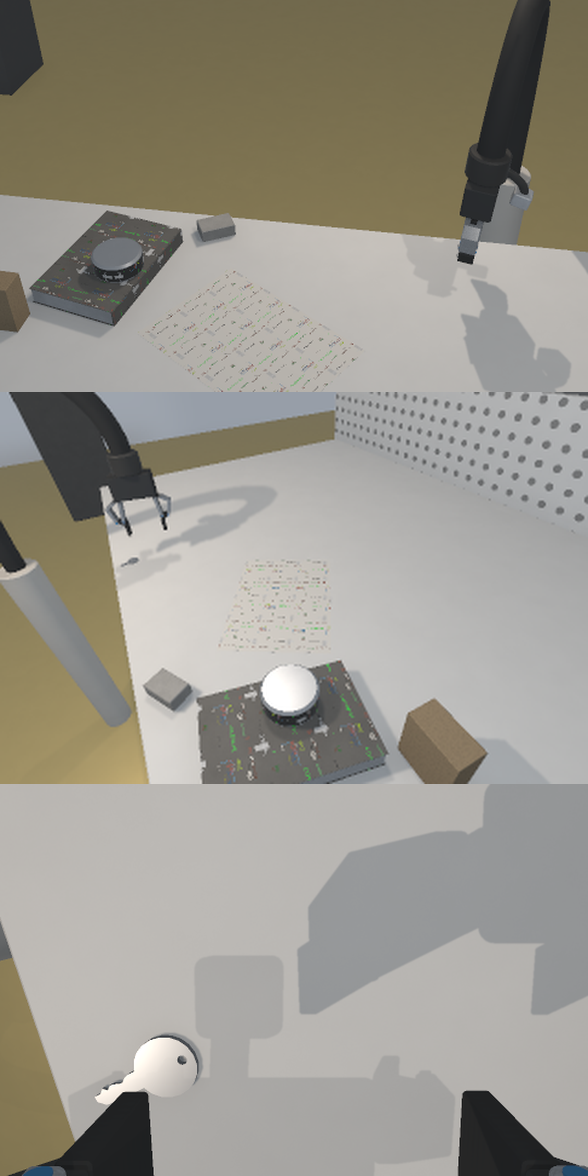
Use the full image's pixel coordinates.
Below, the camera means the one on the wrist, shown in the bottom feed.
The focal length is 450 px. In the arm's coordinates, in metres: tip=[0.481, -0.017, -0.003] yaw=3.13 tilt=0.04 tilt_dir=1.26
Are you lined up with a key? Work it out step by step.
Key: pixel (157, 1071)
Spot straight below the gripper: (305, 1041)
Gap right in the picture ~ -0.061 m
Gap up in the picture ~ -0.012 m
Picture right, in the arm's axes = (cos(yaw), sin(yaw)) = (cos(3.13), sin(3.13)) = (-1.000, 0.012)
Picture up, in the arm's axes = (-sin(yaw), cos(yaw)) = (-0.012, -1.000)
Move = gap right * picture right + gap up * picture up = -0.061 * (-1.000, 0.012) + (-0.012) * (-0.012, -1.000) = (0.061, 0.011) m
Goal = tip + move = (0.481, -0.017) + (0.061, 0.011) = (0.542, -0.006) m
Distance to move = sqrt(0.061**2 + 0.011**2) = 0.062 m
Lined up (within 0.02 m)? 0.062 >= 0.02, so no
